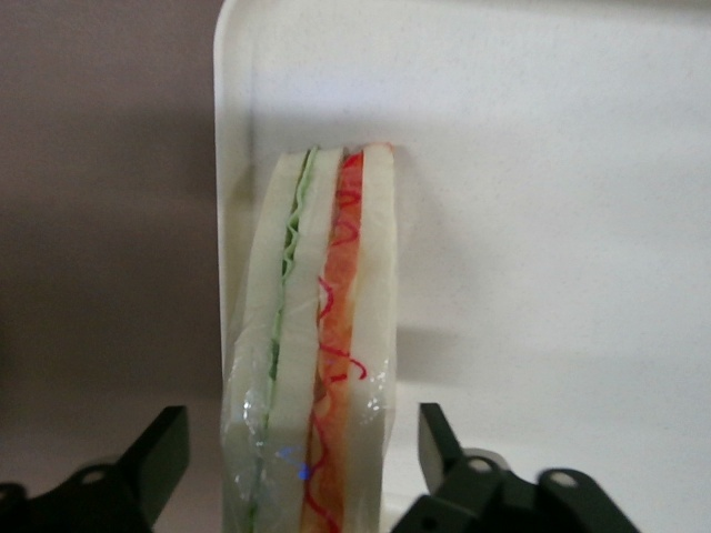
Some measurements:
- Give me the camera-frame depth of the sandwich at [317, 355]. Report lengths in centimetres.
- 12.6 cm
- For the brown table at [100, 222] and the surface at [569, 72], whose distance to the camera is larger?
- The brown table at [100, 222]
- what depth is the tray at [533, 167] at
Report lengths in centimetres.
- 16.6 cm
